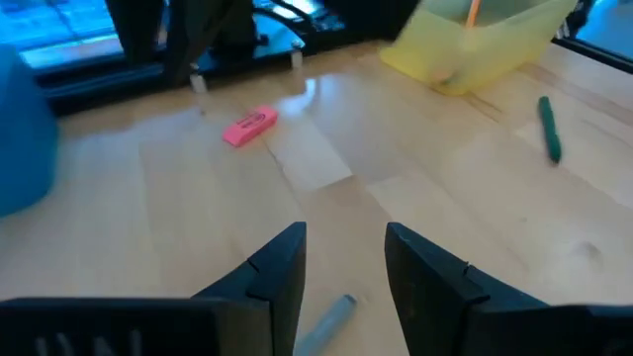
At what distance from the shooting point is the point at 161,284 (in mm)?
179

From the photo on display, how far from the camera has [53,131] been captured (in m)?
0.265

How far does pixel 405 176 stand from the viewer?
233 mm

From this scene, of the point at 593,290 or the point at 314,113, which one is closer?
the point at 593,290

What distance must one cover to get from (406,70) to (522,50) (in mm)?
118

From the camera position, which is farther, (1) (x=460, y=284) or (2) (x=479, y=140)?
(2) (x=479, y=140)

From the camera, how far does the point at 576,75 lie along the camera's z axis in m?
0.327

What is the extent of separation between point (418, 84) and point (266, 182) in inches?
7.48

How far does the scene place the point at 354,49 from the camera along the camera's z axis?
37.3cm

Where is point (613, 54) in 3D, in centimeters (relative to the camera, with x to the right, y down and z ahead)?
(32.5, -14.0, 35.1)

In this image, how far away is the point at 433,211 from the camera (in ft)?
0.688

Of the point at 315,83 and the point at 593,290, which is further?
the point at 315,83

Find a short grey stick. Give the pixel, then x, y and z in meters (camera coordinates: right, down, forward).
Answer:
(326, 321), at (0.004, 0.070, 0.159)

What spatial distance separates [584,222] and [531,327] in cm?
21.1

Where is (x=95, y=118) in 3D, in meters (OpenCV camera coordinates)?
(-0.206, -0.058, 0.291)

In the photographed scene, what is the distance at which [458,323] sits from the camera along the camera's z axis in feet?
0.198

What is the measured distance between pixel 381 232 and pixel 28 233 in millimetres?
226

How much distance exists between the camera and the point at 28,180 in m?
0.209
